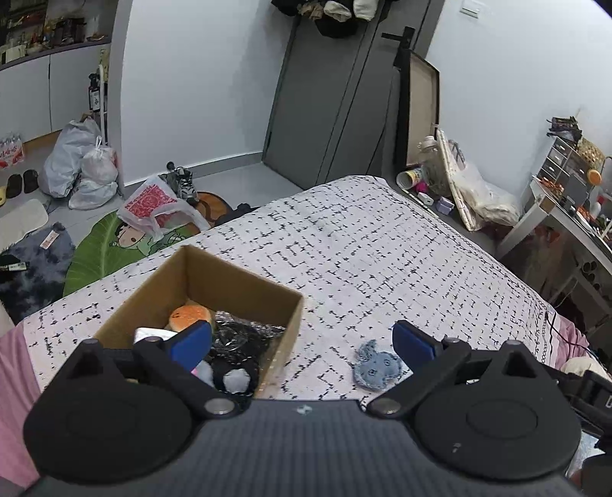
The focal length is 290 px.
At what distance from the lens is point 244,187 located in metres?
1.493

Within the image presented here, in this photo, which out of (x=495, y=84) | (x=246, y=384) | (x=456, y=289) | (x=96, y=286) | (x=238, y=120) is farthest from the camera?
(x=238, y=120)

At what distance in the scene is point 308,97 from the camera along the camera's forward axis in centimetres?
136.8

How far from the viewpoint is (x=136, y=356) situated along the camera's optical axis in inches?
3.18

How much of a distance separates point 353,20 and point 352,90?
1.183 feet

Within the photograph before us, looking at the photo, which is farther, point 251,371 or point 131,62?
point 131,62

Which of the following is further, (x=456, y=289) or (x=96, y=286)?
(x=456, y=289)

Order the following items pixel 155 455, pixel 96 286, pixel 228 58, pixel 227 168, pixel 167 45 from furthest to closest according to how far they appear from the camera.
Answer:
pixel 227 168
pixel 228 58
pixel 167 45
pixel 96 286
pixel 155 455

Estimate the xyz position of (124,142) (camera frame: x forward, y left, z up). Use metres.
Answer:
(1.002, 0.790, 0.497)

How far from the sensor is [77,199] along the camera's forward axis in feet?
3.280

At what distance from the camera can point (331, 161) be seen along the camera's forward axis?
1444 mm

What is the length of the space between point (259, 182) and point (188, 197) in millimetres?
495

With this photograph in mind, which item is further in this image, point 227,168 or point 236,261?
point 227,168

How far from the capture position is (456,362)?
76mm

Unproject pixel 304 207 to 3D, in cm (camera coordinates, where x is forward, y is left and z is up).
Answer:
(56.6, -0.2, 9.6)

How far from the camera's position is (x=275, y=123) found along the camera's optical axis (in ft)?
5.220

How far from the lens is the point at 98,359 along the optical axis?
7.0 centimetres

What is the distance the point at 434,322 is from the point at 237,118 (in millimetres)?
1435

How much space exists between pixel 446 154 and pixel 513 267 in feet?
1.601

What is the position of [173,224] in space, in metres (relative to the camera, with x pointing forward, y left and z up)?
(1.070, 0.528, 0.126)

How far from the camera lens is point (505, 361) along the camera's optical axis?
0.070 meters

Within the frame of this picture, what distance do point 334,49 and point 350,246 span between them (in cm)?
119.2

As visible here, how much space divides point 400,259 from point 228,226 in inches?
12.82
